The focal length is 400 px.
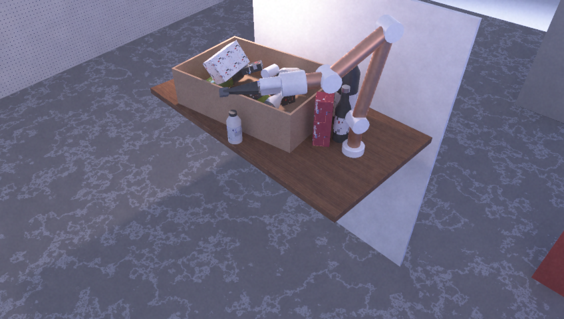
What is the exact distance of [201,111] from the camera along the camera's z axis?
171.2 centimetres

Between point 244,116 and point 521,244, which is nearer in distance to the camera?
point 244,116

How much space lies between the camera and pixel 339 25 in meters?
1.753

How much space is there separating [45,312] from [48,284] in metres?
0.172

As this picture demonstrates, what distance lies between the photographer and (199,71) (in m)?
1.800

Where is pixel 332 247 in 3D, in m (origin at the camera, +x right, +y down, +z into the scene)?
(0.289, 0.507, 2.311)

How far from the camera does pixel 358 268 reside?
2.201 m

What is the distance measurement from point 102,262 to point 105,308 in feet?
0.968

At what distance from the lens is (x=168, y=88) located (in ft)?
6.168

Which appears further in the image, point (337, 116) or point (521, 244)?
point (521, 244)

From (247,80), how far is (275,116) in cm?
54.2

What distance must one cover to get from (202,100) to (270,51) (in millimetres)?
404

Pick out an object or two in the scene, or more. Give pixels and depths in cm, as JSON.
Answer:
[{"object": "bottle", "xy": [234, 127], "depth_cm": 150.5}, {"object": "box", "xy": [226, 62], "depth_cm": 164.5}, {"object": "cylinder", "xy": [270, 71], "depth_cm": 167.9}]

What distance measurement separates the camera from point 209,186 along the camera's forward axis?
269.5cm

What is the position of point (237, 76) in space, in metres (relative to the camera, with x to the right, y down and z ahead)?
(-0.202, -0.373, 1.812)

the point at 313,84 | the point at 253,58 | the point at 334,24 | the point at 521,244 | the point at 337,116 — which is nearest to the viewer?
the point at 313,84

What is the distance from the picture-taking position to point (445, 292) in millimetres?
2091

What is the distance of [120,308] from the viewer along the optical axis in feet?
6.636
